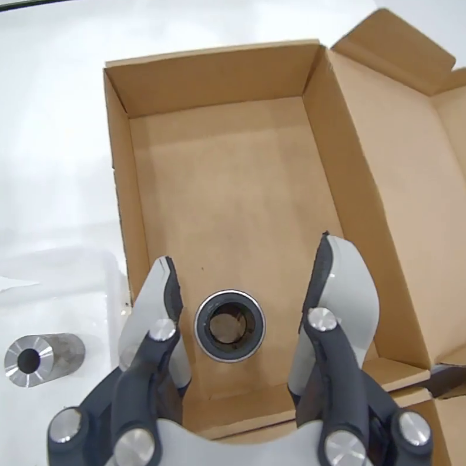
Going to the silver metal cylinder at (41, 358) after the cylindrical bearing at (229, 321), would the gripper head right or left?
left
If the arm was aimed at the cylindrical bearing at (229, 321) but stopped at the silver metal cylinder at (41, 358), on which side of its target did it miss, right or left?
left
